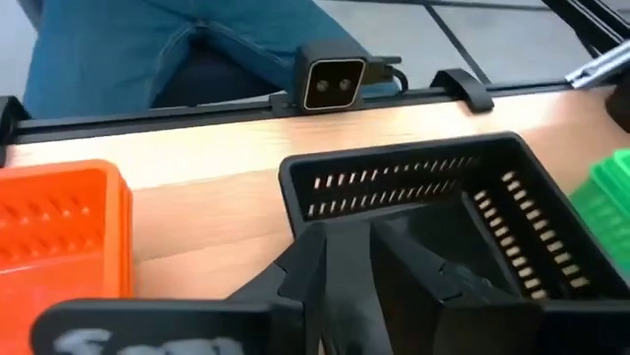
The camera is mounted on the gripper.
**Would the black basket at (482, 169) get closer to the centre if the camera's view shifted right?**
Yes.

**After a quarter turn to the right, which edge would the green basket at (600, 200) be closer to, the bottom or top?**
Bottom.

